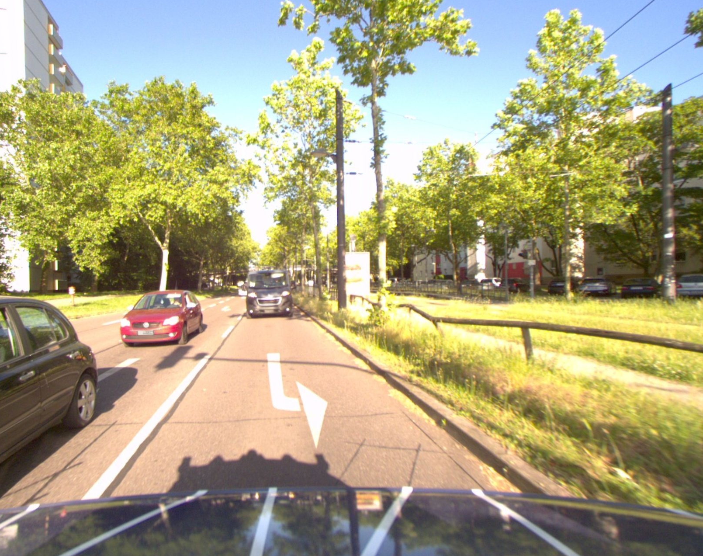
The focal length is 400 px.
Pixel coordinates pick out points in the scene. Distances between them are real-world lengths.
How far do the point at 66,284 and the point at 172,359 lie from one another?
5658 centimetres

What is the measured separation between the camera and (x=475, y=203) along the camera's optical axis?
35.1 m

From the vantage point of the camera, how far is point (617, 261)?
2175 inches

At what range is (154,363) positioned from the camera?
26.1 ft

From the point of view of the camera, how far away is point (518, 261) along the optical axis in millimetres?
70862

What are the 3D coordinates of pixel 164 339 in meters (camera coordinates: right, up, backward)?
(-4.64, -1.51, -9.04)

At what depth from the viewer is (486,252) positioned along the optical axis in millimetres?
72969

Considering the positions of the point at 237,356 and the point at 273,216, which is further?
the point at 273,216

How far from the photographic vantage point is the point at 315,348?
9.93 m

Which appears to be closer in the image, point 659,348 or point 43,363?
point 43,363

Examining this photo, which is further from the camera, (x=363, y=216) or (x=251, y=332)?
(x=363, y=216)

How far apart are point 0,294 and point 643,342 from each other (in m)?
33.0

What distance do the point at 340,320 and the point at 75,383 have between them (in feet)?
31.9

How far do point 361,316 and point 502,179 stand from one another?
1164 inches

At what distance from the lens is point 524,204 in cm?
3545

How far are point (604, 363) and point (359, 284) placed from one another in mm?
12143

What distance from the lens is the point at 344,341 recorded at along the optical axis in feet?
32.4

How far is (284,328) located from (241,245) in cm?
5270

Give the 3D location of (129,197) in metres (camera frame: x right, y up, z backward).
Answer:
(-17.23, 6.28, -28.16)

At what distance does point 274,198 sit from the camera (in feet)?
103

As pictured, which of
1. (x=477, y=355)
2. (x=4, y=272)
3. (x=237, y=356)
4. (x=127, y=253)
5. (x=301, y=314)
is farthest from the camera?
(x=127, y=253)

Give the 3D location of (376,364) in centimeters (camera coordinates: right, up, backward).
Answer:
(36, -154, -725)

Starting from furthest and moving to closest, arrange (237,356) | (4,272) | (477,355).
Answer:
(4,272)
(237,356)
(477,355)
